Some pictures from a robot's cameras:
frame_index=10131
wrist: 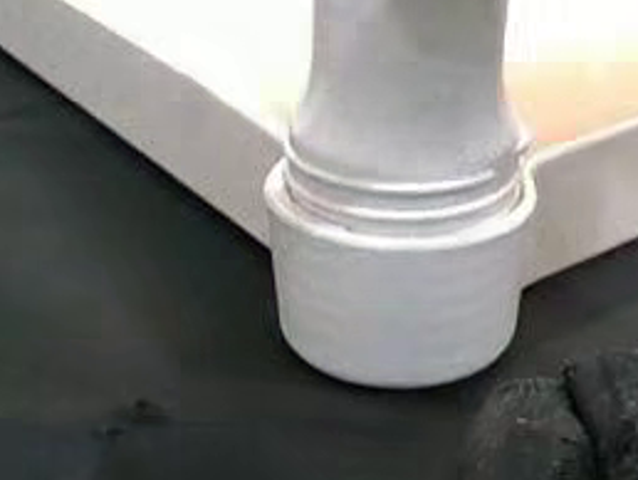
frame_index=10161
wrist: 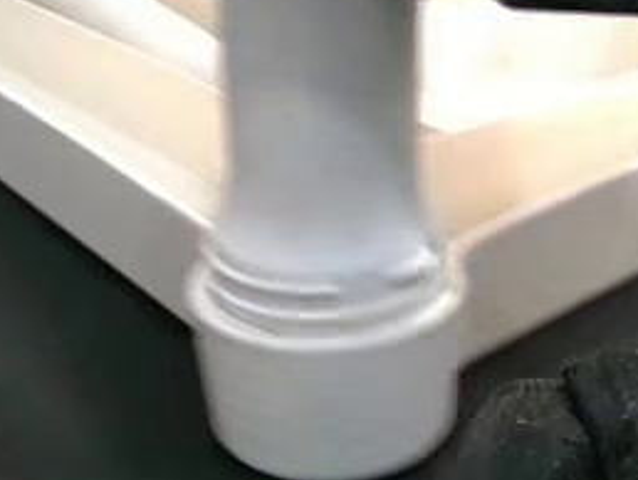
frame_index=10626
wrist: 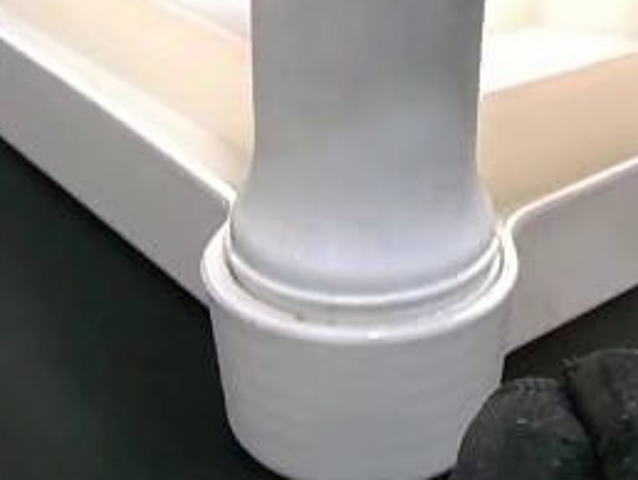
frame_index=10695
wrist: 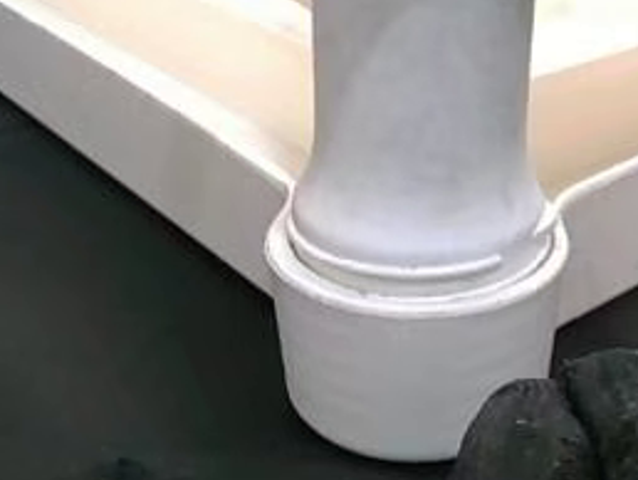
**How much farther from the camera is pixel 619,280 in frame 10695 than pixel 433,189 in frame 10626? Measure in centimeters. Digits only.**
6.5

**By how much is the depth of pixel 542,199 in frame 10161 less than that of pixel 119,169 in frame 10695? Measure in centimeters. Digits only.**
4.0

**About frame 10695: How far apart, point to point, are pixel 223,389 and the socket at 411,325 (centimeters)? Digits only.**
5.4

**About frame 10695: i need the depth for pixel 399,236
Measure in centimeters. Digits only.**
17.4

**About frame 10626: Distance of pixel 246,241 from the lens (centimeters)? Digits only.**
18.1

